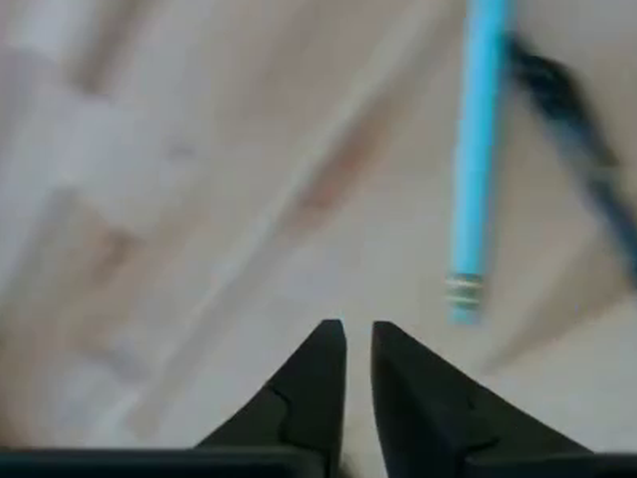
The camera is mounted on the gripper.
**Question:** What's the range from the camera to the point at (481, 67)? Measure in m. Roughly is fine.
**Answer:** 0.18 meters.

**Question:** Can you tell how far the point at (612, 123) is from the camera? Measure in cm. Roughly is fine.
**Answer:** 17 centimeters.

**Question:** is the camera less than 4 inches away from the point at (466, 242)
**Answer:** No.

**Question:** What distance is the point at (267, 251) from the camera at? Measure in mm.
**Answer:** 217 millimeters.

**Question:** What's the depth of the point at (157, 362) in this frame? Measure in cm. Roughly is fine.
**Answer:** 25 centimeters.

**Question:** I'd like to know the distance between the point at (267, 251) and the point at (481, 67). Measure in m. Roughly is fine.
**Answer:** 0.11 meters.

